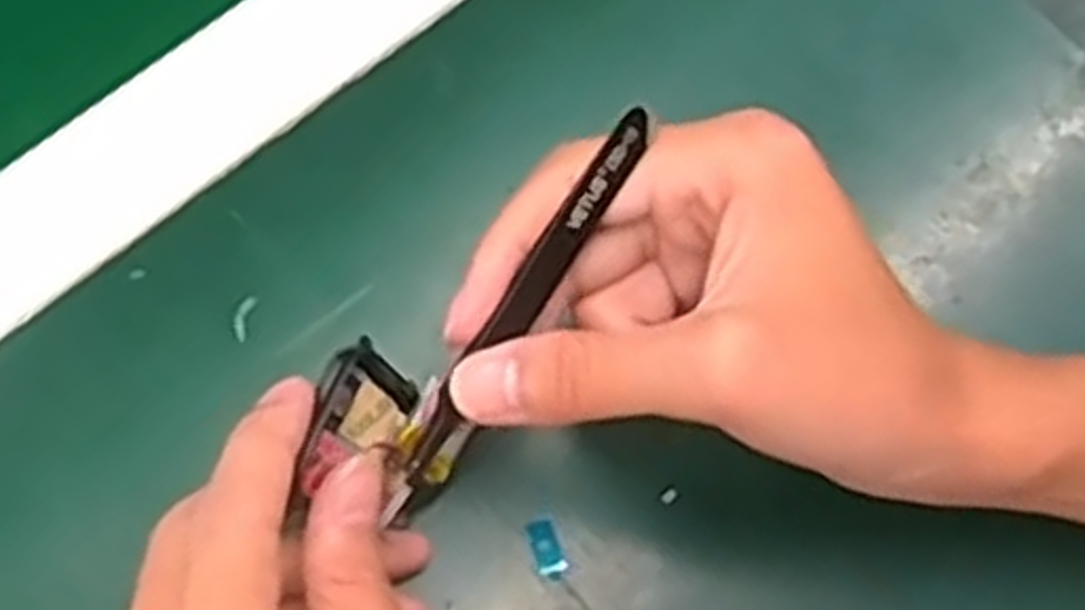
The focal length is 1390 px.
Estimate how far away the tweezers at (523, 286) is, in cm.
34.1
